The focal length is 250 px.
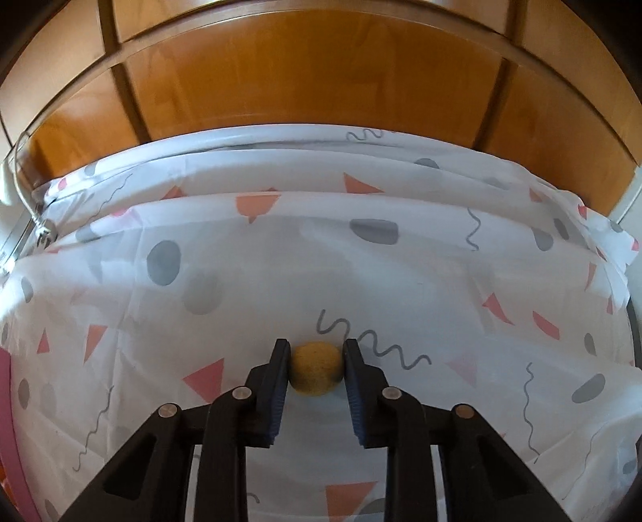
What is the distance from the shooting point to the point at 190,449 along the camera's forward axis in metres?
0.06

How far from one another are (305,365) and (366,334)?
0.04 metres

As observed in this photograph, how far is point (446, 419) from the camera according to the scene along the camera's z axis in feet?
0.21

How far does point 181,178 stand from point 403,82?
0.22 meters

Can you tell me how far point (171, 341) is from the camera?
0.13 meters

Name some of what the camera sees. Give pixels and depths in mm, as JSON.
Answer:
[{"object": "small yellow fruit", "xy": [316, 373], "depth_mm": 104}, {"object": "patterned tablecloth", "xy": [401, 273], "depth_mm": 131}]

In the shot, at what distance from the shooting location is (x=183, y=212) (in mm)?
138

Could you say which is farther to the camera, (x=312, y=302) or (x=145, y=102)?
(x=145, y=102)

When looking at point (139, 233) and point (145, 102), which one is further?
point (145, 102)

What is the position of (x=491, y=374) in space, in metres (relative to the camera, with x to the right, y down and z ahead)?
(0.105, 0.056, 0.112)

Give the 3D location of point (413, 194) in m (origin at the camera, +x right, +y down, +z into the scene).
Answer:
(0.077, -0.067, 0.173)

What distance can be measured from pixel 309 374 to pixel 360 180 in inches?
5.63

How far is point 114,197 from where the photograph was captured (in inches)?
7.15

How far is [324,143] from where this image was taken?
19.5 cm

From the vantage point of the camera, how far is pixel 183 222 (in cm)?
14.0

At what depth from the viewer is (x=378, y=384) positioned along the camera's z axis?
8.4 cm

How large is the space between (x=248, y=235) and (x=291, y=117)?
0.468ft

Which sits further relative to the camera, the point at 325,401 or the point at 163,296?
the point at 163,296
